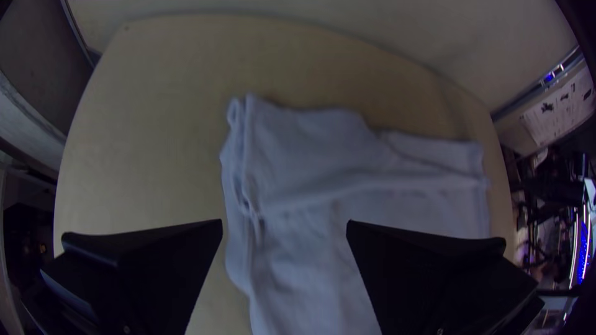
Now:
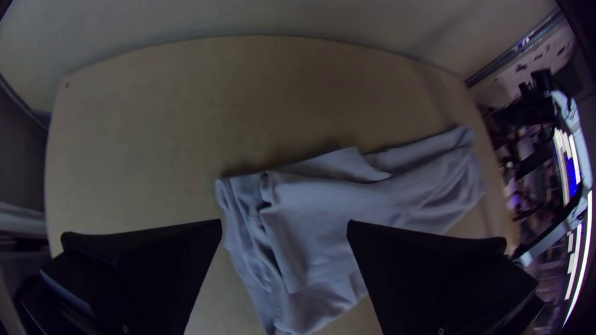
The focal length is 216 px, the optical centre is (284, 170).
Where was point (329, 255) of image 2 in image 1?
[314, 199]
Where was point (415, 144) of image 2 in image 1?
[422, 139]
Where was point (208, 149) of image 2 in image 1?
[230, 87]
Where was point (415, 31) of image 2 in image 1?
[438, 45]
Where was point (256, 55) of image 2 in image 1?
[289, 35]
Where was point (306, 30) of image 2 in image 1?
[336, 26]
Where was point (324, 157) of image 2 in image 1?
[326, 113]
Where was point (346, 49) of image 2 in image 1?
[371, 50]
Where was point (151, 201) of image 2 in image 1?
[170, 112]
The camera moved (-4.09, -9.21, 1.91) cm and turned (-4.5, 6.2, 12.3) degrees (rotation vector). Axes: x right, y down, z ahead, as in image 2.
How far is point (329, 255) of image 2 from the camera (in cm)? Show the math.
Same point in image 1: (314, 199)
Lens distortion: too large to triangulate
Estimated depth ≈ 23.6 cm
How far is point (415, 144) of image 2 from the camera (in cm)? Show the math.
Same point in image 1: (422, 139)
Lens distortion: too large to triangulate
Estimated depth ≈ 35.5 cm
